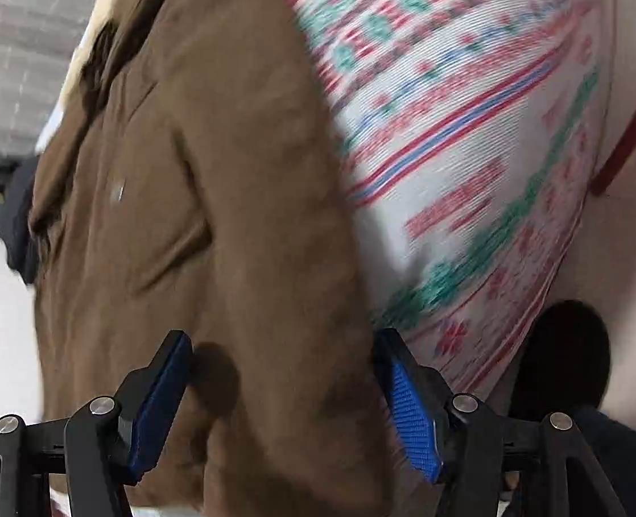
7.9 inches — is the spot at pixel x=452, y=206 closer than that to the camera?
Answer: Yes
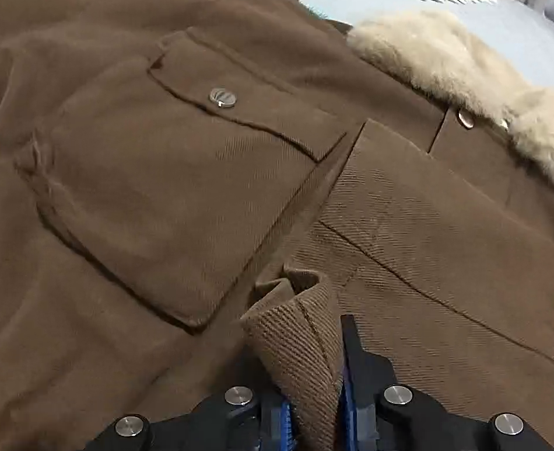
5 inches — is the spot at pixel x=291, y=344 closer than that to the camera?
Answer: Yes
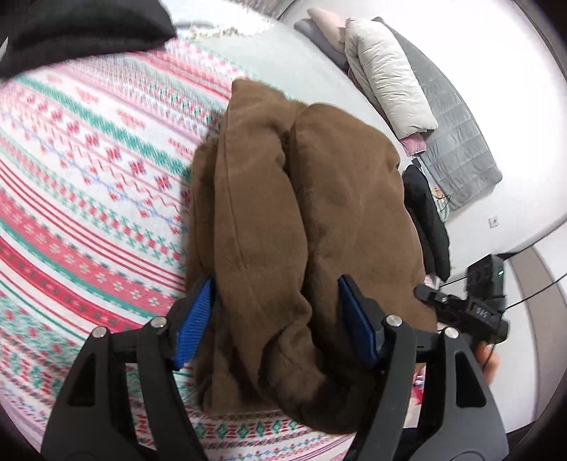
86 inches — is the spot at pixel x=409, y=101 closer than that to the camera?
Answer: Yes
